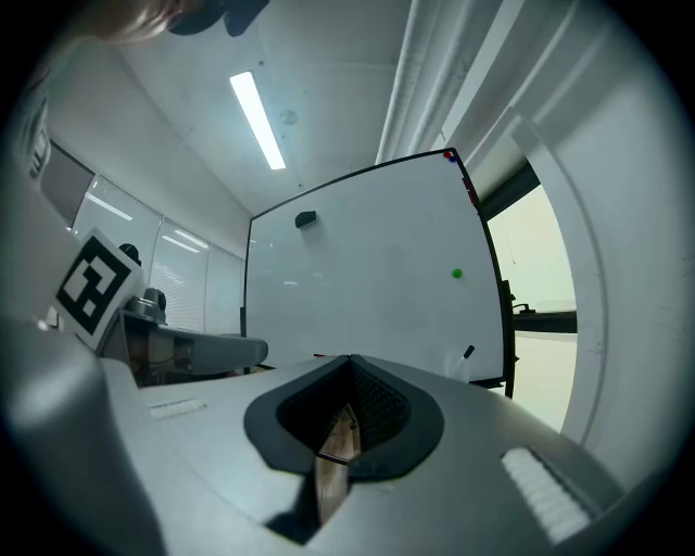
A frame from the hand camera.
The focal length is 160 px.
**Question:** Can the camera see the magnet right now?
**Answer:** yes

